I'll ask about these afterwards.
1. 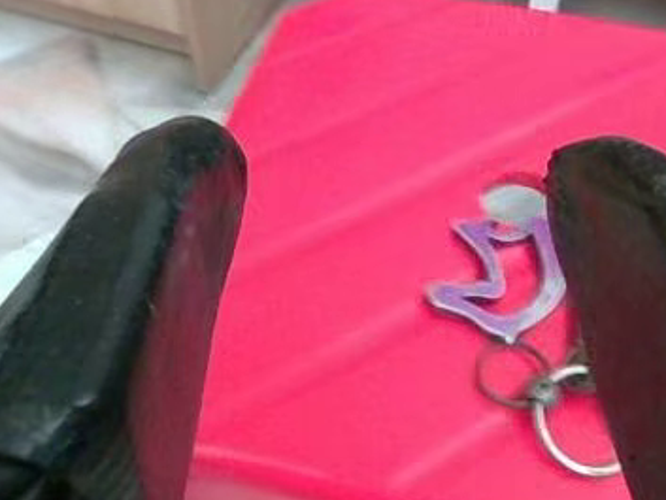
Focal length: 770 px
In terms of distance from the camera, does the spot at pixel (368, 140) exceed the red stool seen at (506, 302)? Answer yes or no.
yes
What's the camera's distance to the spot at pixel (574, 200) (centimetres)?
9.0cm
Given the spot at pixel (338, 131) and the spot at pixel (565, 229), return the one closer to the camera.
the spot at pixel (565, 229)
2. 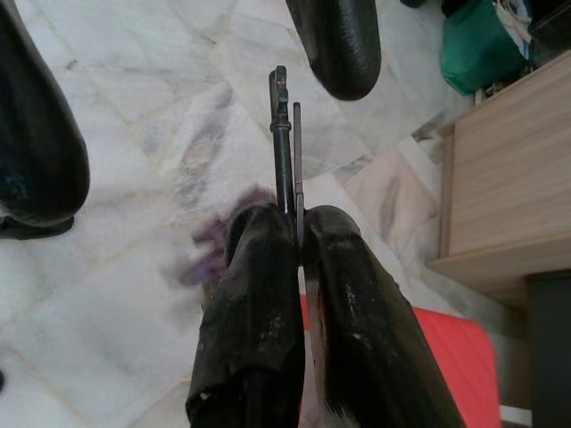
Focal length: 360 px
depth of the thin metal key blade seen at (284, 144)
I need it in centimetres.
10.6cm
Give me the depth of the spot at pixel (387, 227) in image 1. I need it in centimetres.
30.0cm
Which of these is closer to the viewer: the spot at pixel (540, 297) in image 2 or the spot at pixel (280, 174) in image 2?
the spot at pixel (280, 174) in image 2
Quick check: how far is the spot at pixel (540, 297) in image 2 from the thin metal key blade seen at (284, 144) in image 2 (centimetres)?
111.5cm
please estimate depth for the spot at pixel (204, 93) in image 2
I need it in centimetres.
96.3cm
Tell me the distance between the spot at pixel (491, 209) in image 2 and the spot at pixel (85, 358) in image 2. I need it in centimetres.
105.0cm
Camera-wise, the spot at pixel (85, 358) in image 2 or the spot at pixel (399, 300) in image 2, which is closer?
the spot at pixel (399, 300) in image 2
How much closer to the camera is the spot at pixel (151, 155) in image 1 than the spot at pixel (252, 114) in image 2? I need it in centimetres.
92.9cm
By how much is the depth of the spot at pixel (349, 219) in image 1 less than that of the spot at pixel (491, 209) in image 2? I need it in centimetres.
70.7cm
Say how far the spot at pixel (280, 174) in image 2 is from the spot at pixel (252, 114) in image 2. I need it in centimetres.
94.3cm
